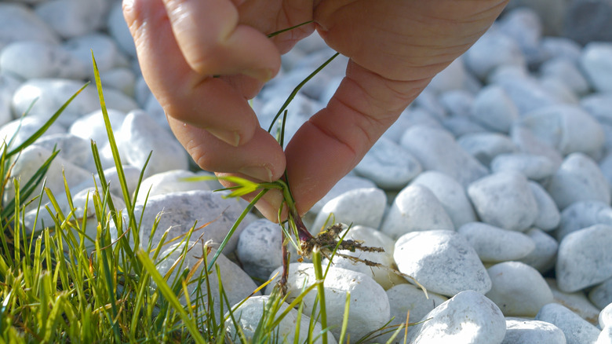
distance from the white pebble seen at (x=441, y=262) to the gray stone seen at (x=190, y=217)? It comes to 88 mm.
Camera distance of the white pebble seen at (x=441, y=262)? 278 mm or so.
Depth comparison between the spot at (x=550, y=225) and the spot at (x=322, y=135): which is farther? Looks like the spot at (x=550, y=225).
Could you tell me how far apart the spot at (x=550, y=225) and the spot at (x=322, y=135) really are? ~141 mm
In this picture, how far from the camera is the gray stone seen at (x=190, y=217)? Looks like 297 mm.
